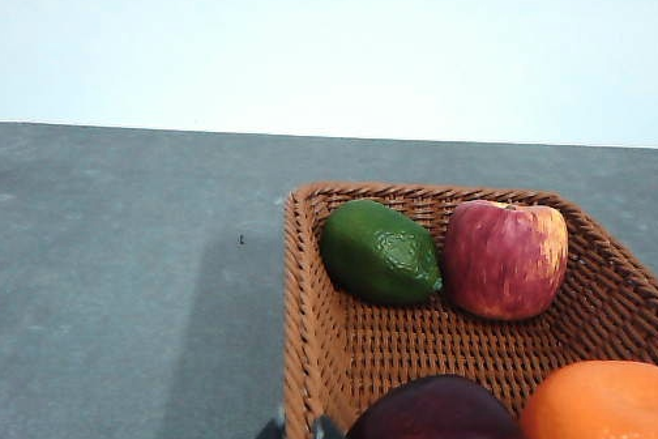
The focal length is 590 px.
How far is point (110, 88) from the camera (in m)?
0.68
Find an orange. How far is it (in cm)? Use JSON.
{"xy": [615, 430], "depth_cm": 21.1}
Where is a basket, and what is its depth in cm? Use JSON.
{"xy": [350, 349], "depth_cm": 33.8}
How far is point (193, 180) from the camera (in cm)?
57.6
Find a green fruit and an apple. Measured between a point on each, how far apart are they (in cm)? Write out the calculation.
Green fruit: at (380, 255), depth ≈ 35.2 cm
Apple: at (504, 254), depth ≈ 33.1 cm
Gap in the image plane ≈ 6.6 cm
Depth gap = 35.2 - 33.1 = 2.1 cm
Distance = √(gap in the image plane² + depth gap²) = √(6.6² + 2.1²) = 6.9 cm
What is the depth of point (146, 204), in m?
0.52
